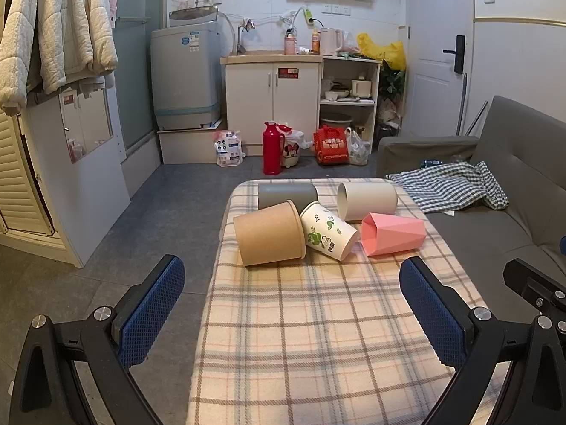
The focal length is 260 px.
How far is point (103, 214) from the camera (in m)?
1.141
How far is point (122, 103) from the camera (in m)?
1.375
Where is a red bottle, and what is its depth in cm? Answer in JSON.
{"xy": [273, 138], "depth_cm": 171.3}
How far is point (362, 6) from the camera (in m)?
1.923
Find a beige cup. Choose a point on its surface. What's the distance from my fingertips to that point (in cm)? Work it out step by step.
Where the fingertips would meet: at (290, 251), depth ≈ 13.1 cm
Beige cup: at (271, 233), depth ≈ 34.6 cm
Ahead = object depth - fingertip depth = 34.6 - 13.1 = 21.5 cm
Right of the fingertips ≈ -2.6 cm
Down from the fingertips ≈ 3.2 cm
Distance = √(ahead² + right² + down²) = √(21.5² + (-2.6)² + 3.2²) = 21.9 cm
